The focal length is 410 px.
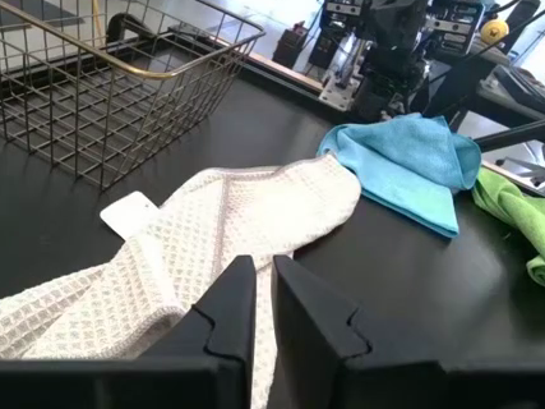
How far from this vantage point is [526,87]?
1.115 m

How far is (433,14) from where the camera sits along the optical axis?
0.517m

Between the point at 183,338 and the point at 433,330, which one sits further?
the point at 433,330

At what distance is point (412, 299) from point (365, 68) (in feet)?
1.412

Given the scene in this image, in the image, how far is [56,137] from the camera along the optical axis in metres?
0.373

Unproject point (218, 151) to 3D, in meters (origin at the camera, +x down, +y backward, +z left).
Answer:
(-0.060, -0.467, 0.062)

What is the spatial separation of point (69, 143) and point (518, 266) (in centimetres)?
51.8

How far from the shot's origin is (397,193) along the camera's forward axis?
53.2 cm

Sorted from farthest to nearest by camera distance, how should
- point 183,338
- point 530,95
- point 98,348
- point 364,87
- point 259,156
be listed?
point 530,95 → point 364,87 → point 259,156 → point 98,348 → point 183,338

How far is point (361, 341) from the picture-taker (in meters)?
0.064

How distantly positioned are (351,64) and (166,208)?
0.508 m

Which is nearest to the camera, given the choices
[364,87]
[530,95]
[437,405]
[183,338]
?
[437,405]

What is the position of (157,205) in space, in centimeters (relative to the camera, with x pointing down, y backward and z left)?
(0.0, -35.4, 10.1)

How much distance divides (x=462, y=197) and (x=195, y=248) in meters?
0.460

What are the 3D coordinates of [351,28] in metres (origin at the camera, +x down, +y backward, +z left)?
(-0.225, -0.540, -0.099)

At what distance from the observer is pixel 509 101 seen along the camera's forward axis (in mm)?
1065

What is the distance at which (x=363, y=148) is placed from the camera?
60.2cm

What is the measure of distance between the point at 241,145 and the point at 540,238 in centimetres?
37.4

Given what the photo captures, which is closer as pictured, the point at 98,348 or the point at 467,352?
the point at 98,348

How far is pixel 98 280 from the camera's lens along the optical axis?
9.45 inches

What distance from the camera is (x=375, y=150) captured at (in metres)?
0.615

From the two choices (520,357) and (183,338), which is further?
(520,357)

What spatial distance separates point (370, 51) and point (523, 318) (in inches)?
16.95
